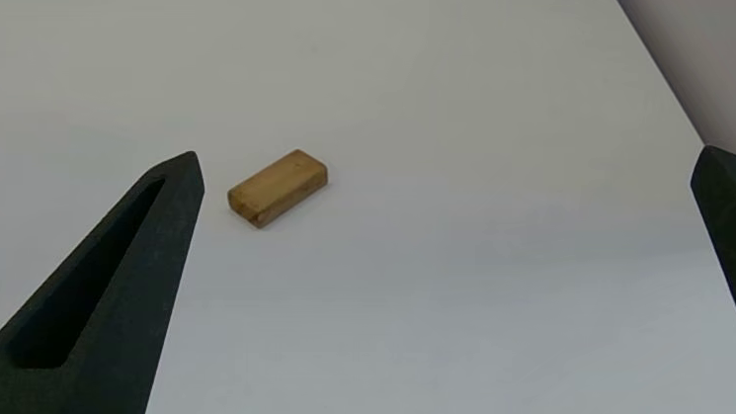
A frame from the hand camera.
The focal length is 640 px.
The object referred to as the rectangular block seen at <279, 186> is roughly 2.5 inches long.
